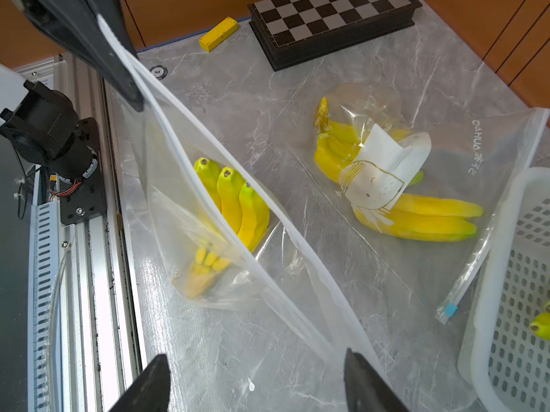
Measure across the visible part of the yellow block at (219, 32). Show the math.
True size ≈ 9.7 cm
Opposite edges: (201, 47), (235, 20)
Size in pixels = √((235 - 201)² + (47 - 20)²) = 43 px
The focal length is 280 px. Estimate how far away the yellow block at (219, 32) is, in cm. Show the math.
Depth = focal length · true size / size in pixels = 280 · 9.7 / 43 = 63.2 cm
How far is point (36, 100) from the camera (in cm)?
37.4
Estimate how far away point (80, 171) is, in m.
0.465
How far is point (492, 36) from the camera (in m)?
0.534
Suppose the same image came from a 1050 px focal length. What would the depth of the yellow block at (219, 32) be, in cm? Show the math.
Depth = focal length · true size / size in pixels = 1050 · 9.7 / 43 = 236.9 cm
